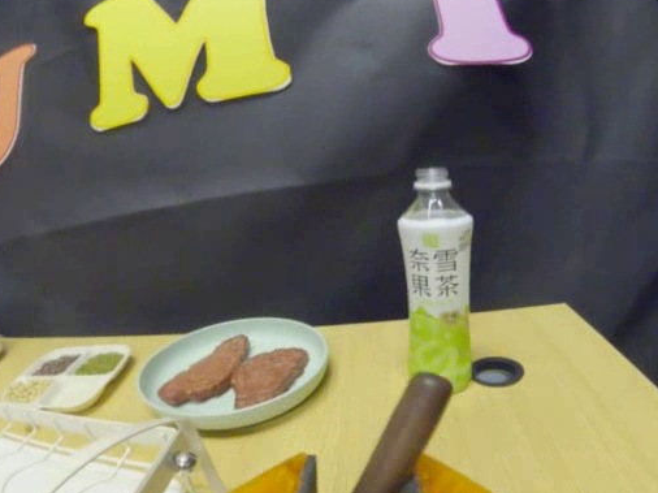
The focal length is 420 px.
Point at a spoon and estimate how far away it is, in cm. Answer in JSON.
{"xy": [386, 457], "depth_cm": 11.8}
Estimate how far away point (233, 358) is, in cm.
42.6
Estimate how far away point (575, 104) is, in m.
0.53
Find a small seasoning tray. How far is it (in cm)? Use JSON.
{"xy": [69, 375], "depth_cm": 41.9}
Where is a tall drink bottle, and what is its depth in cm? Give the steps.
Location: (437, 288)
Opposite edges: (406, 280), (470, 280)
Size in pixels = 470 − 406 = 64 px
Real size ≈ 4.9 cm
Depth = focal length × real size / size in pixels = 420 × 4.9 / 64 = 32.2 cm
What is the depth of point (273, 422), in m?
0.33
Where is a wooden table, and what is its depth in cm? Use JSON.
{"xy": [497, 371], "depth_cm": 36.5}
